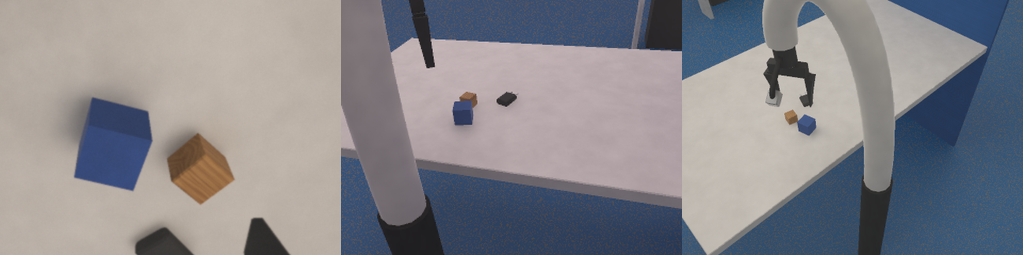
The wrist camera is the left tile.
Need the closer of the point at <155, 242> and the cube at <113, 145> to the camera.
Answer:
The cube at <113, 145>
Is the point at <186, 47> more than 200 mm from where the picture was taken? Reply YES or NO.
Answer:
YES
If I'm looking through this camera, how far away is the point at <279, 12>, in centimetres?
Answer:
~27.4 cm
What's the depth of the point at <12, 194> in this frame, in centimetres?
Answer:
~31.9 cm
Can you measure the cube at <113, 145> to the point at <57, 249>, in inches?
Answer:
~6.1 in
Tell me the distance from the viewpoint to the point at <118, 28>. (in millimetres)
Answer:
~265 mm
